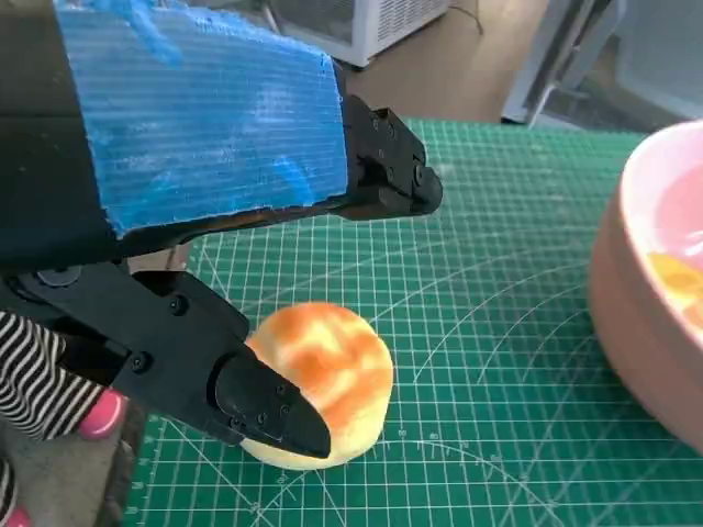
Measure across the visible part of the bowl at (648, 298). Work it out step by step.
Real size ≈ 13.2 cm
Edges: (646, 138), (646, 410)
Size in the image = 410 - 138 = 272 px
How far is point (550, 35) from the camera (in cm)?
106.6
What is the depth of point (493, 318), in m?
0.26
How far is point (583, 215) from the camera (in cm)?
31.8
